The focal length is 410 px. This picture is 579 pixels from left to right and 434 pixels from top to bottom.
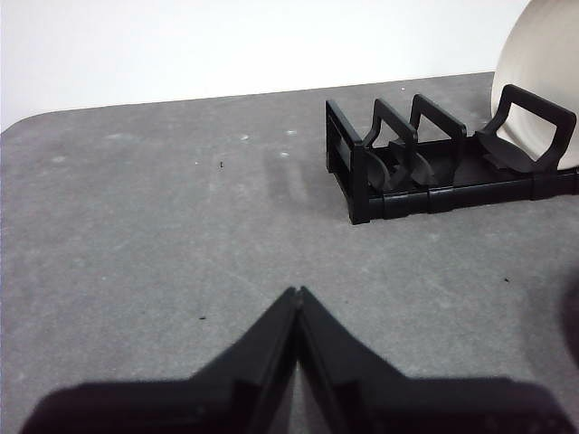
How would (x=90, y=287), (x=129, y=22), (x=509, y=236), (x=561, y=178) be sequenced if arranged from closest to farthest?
(x=90, y=287) → (x=509, y=236) → (x=561, y=178) → (x=129, y=22)

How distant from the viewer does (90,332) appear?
0.927 feet

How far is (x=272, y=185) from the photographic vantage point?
0.444 metres

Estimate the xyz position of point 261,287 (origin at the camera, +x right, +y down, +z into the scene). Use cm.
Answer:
(-2.7, 5.3, 31.0)

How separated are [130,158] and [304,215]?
267 mm

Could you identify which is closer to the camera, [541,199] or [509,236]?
[509,236]

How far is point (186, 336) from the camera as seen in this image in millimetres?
275

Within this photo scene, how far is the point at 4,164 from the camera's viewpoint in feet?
1.750

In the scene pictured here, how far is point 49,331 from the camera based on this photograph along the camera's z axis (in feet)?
0.936

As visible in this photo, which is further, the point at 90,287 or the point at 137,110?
the point at 137,110

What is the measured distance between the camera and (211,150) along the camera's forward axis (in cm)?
53.3

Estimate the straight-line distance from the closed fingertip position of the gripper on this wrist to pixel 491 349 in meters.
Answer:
0.183

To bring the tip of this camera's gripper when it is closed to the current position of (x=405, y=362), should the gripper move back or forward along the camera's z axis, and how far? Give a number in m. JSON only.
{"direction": "forward", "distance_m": 0.126}

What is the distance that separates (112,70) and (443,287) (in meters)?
0.650

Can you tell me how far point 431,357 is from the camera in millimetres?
251

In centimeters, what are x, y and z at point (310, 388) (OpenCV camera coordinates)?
(0.3, 4.1, 10.0)

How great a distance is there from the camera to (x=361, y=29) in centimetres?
71.1

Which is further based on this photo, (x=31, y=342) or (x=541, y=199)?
(x=541, y=199)

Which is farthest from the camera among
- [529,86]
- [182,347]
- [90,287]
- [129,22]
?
[129,22]

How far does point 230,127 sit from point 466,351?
45.5 centimetres

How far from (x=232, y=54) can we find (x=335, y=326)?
69.0 cm

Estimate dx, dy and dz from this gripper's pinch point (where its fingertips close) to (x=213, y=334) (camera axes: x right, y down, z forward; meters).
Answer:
(-0.056, 0.049, 0.152)

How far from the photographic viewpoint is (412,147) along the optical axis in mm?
347

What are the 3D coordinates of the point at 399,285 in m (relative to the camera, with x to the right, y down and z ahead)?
(0.076, 0.050, 0.304)

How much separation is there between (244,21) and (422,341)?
1.989 ft

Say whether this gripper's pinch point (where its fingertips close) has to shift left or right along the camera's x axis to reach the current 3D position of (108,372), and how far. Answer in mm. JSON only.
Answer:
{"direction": "left", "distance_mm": 117}

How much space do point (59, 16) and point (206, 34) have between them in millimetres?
227
